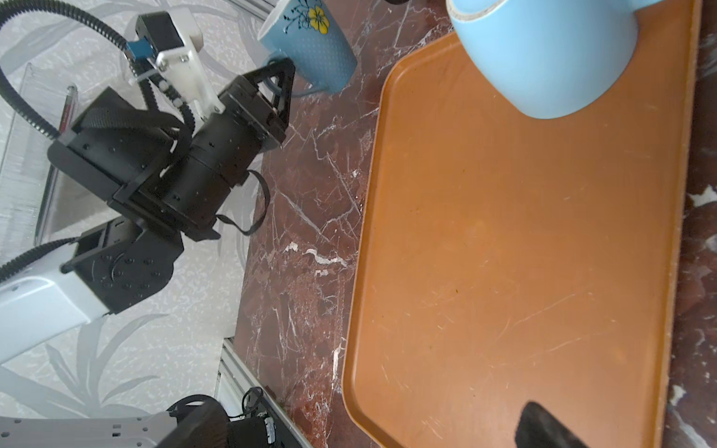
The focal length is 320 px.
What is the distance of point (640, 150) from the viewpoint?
189 millimetres

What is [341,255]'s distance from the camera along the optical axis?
42.7 cm

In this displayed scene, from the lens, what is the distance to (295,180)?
0.577 metres

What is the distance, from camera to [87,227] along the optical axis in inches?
24.13

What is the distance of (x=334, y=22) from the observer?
37.9 centimetres

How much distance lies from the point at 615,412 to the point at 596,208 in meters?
0.113

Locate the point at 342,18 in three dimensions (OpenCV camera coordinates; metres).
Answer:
(-0.025, -0.311, 0.526)

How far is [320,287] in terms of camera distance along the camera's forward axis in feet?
1.495

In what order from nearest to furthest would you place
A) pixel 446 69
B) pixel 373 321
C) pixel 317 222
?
pixel 446 69, pixel 373 321, pixel 317 222

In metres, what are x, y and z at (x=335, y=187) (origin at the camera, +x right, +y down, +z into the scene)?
(-0.033, -0.049, 0.468)

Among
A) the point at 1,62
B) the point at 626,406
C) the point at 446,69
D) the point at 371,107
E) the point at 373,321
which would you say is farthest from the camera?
the point at 1,62

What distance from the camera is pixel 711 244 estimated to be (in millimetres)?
162

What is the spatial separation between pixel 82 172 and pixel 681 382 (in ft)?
1.364

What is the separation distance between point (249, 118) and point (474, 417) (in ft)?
1.040

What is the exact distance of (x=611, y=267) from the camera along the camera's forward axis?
7.49 inches

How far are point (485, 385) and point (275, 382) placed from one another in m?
0.392

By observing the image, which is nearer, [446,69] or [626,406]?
[626,406]

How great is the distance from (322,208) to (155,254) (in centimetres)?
23.9

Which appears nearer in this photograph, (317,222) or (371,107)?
(371,107)

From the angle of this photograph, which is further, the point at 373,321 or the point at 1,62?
the point at 1,62

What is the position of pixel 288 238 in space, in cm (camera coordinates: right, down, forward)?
(-12.3, 2.5, 56.5)

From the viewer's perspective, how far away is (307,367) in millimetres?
452

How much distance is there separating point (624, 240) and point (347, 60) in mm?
335
